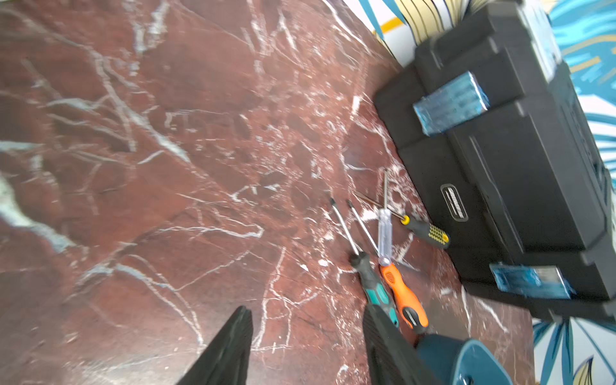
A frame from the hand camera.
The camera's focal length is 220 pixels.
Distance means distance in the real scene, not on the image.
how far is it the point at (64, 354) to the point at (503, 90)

About 0.445 m.

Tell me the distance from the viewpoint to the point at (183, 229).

About 0.198 m.

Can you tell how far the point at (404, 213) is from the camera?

About 0.355 m.

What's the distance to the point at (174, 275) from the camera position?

About 0.188 m.

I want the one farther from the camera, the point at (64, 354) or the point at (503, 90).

The point at (503, 90).

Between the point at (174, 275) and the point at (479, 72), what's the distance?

About 0.368 m.

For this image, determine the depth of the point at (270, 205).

About 0.244 m.

